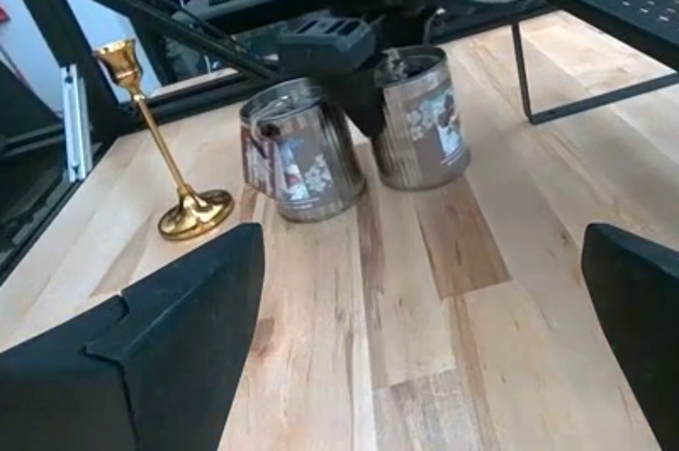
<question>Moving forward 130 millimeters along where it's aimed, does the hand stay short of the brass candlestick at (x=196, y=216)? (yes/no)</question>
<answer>yes</answer>
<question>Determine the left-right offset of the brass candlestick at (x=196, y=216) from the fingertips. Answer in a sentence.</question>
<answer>The left-right offset of the brass candlestick at (x=196, y=216) with respect to the end effector is 171 millimeters left.</answer>
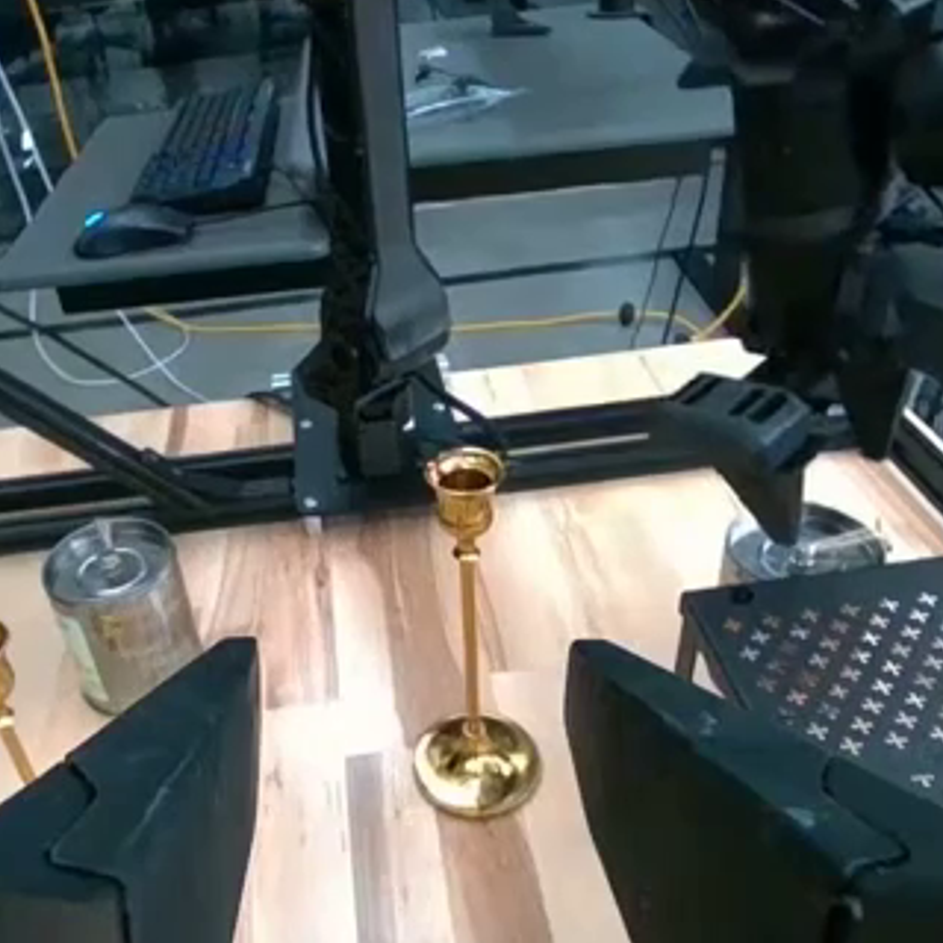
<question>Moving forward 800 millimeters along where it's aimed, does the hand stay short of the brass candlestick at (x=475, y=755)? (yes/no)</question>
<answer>no</answer>
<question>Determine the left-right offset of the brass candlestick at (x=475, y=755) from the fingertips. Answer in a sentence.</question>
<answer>The left-right offset of the brass candlestick at (x=475, y=755) with respect to the end effector is 60 millimeters right.</answer>
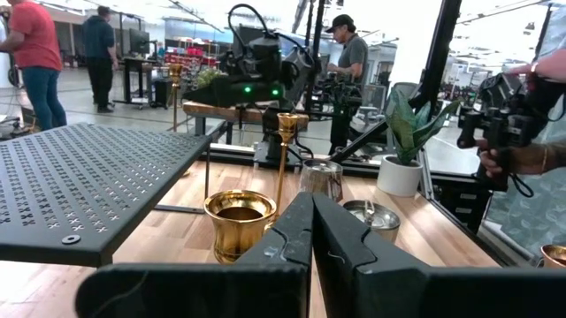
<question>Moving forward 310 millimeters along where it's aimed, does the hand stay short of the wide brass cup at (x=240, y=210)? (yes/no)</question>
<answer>no</answer>
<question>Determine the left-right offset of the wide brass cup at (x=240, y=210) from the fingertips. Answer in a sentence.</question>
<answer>The left-right offset of the wide brass cup at (x=240, y=210) with respect to the end effector is 69 millimeters left.</answer>
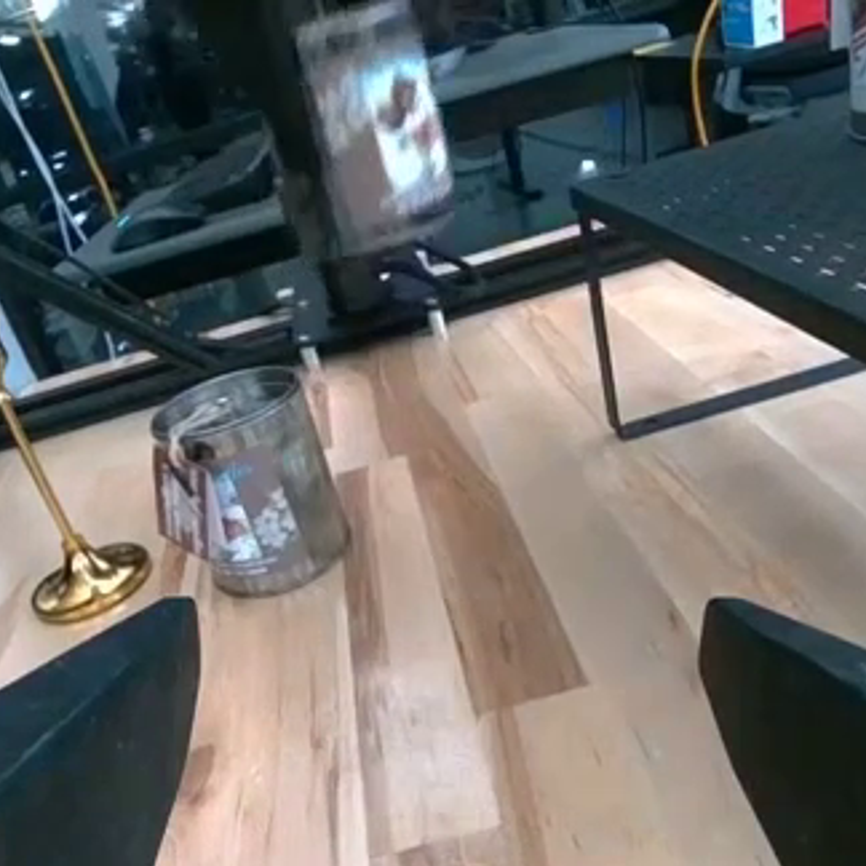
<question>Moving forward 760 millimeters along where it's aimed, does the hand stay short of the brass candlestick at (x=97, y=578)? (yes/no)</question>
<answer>no</answer>
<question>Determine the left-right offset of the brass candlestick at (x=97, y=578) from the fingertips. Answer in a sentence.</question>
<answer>The left-right offset of the brass candlestick at (x=97, y=578) with respect to the end effector is 169 millimeters left.</answer>
